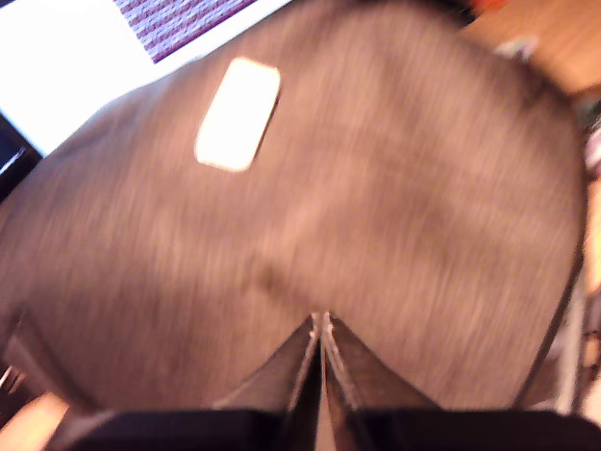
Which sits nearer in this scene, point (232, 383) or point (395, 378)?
point (395, 378)

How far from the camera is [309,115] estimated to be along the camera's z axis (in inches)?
9.61

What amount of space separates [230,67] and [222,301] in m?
0.128

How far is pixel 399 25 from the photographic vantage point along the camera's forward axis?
26.4cm

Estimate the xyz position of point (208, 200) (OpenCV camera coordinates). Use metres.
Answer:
(-0.048, -0.013, 0.229)

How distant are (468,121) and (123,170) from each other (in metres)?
0.199

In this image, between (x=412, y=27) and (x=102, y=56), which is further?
(x=102, y=56)

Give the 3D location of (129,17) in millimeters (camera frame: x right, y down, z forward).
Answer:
(-197, -239, 510)

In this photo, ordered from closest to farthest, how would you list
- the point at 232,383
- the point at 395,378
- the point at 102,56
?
the point at 395,378 → the point at 232,383 → the point at 102,56

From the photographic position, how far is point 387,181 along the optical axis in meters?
0.232

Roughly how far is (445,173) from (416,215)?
0.033 metres

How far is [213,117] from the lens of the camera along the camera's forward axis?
0.780 feet

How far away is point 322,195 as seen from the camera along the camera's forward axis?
0.224 m

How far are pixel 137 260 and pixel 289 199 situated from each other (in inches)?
3.40

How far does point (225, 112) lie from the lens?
23.8cm

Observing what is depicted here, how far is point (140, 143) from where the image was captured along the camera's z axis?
245 millimetres

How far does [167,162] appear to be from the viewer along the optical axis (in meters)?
0.238

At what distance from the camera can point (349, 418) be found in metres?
0.086

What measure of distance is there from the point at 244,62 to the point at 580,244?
0.214 metres

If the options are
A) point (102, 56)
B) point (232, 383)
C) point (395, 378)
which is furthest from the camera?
point (102, 56)

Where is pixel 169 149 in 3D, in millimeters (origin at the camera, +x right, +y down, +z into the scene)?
(-71, -41, 239)

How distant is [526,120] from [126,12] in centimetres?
45.1
